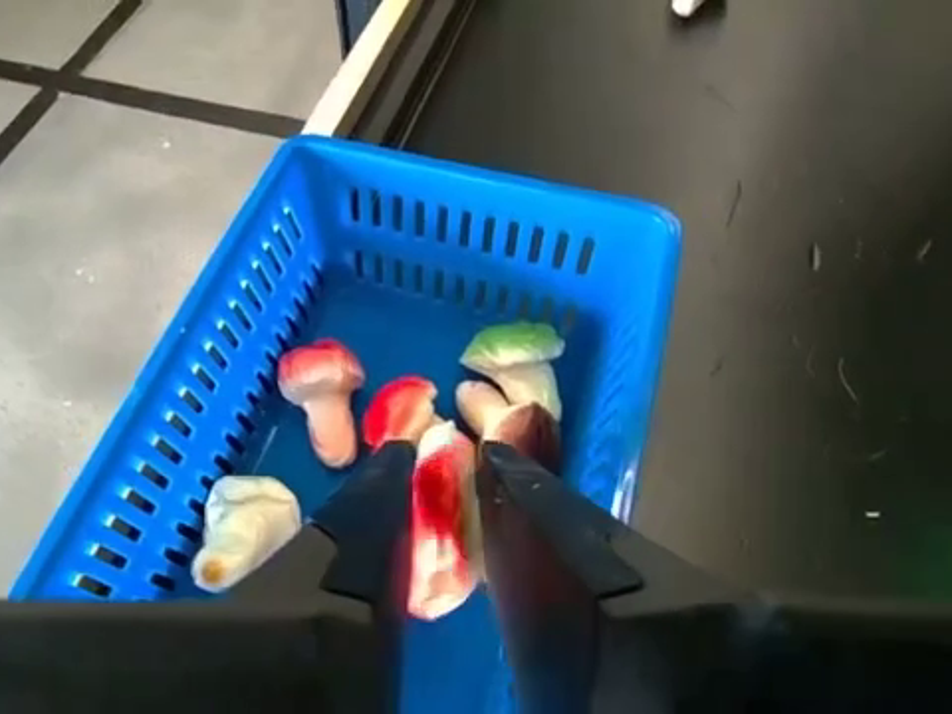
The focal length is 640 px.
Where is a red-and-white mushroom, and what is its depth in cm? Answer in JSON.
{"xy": [320, 367], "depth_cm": 18.4}
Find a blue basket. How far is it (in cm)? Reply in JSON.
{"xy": [391, 248], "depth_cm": 20.3}
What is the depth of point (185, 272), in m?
1.26
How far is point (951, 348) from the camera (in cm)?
19.8
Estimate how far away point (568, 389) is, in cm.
19.5
